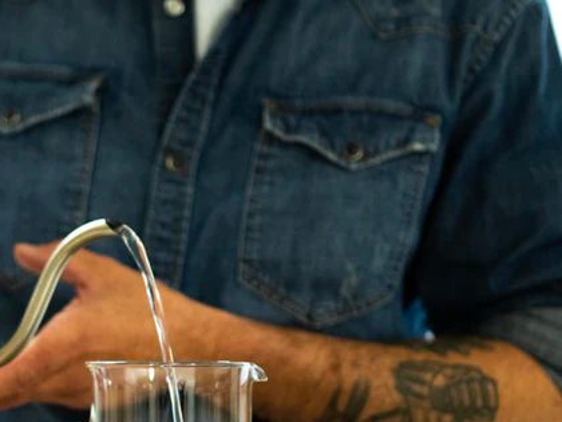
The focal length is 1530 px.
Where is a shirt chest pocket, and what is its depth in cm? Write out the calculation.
Position in the image: (335, 204)
Opposite edges: (295, 316), (372, 102)
Size in pixels = √((372 − 295)² + (316 − 102)²) = 227 px
Real size ≈ 17.7 cm
Distance = focal length × real size ÷ size in pixels = 1530 × 17.7 ÷ 227 = 119.3 cm
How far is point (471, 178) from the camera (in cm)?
120.7
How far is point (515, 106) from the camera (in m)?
1.191
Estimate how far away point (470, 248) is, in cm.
119.9
